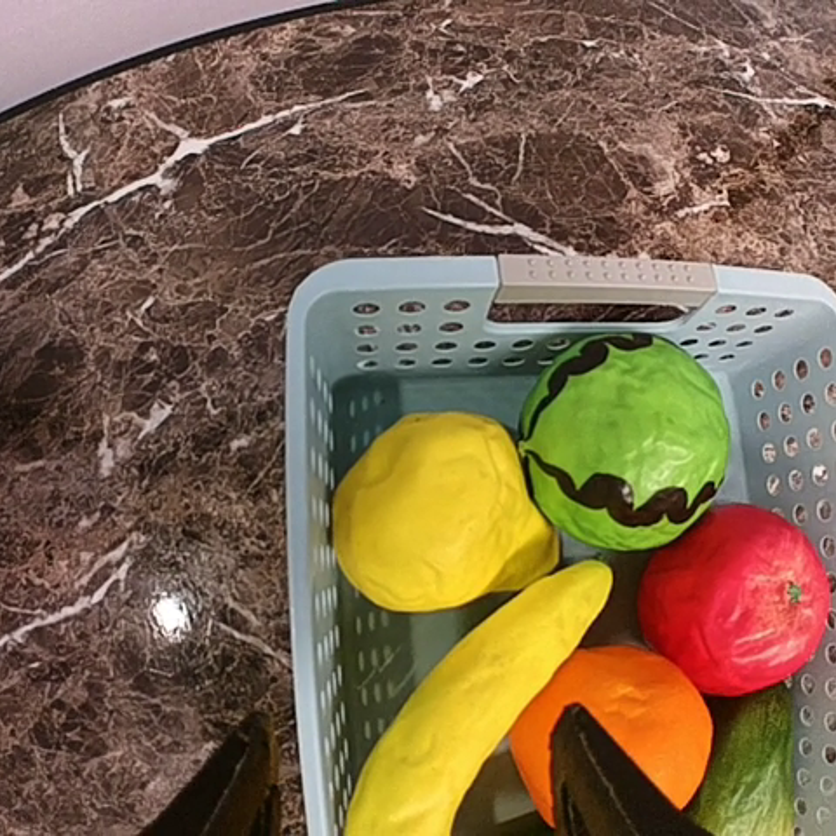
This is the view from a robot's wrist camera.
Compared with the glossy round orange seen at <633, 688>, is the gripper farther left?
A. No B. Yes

B

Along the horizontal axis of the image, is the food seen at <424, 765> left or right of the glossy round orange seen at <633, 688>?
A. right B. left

B

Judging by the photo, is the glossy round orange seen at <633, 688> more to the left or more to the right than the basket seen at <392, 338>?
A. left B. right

B

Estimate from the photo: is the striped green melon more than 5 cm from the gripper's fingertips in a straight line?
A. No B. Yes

B

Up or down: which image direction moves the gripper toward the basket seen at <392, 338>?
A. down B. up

B

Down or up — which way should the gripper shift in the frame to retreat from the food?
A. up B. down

A

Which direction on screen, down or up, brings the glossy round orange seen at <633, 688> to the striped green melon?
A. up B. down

A

